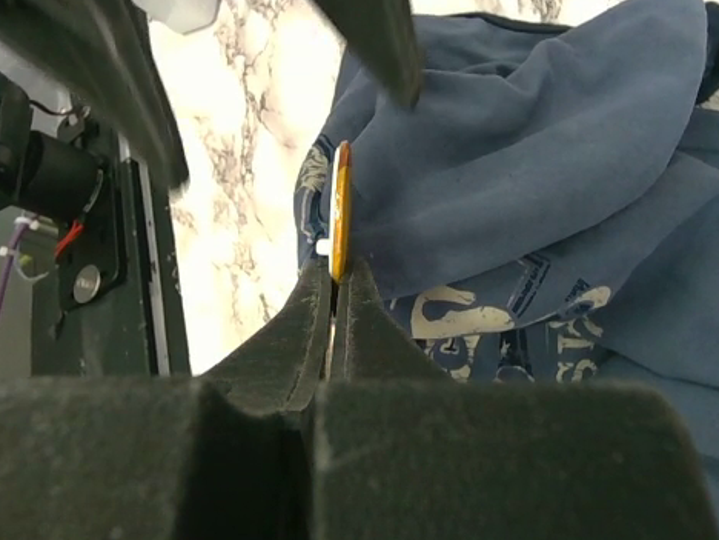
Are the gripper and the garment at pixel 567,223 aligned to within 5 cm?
no
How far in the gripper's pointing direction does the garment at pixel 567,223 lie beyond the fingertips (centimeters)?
2.9
